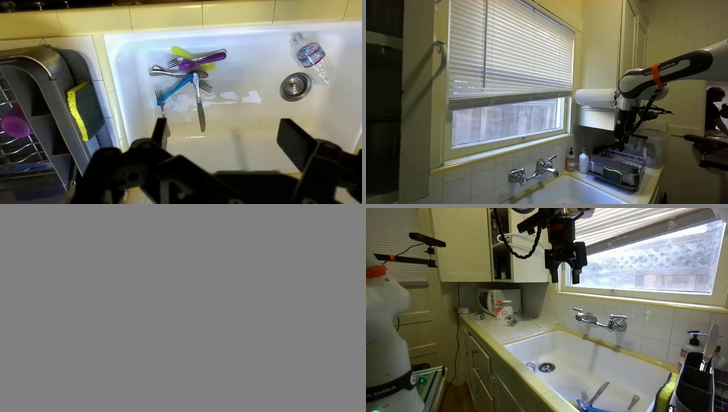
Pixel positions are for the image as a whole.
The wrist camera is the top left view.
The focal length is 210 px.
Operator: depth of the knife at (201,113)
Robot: Around 76.8 cm.
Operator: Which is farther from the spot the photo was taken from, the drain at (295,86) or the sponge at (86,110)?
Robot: The drain.
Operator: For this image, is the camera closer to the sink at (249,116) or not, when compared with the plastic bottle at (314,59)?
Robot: No.
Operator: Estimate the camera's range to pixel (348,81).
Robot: Around 65.0 cm.
